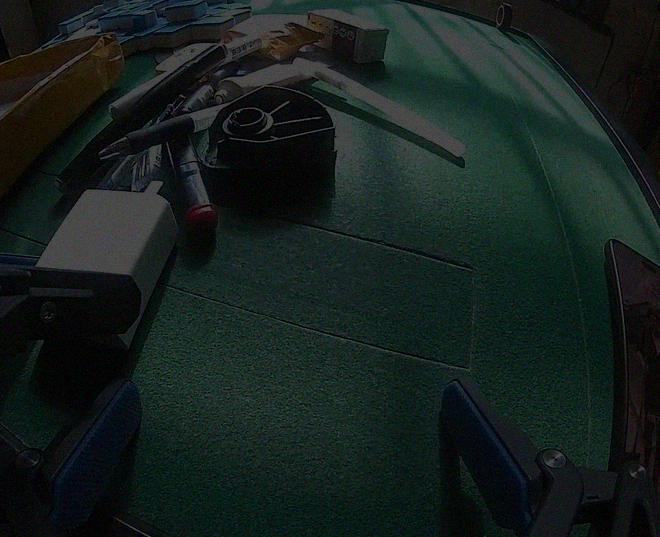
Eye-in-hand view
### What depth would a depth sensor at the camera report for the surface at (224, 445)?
Close to 3.9 inches.

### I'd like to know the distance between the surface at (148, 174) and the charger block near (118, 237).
Close to 2.4 inches.

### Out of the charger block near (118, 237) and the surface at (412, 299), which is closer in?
The charger block near (118, 237) is in front.

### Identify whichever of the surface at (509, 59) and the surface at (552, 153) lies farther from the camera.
The farther one is the surface at (509, 59).

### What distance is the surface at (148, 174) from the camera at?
6.2 inches from the camera.

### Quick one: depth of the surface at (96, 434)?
Its depth is about 2.7 inches.

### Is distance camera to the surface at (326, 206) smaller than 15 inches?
yes

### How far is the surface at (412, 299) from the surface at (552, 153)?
It's about 7.7 inches.

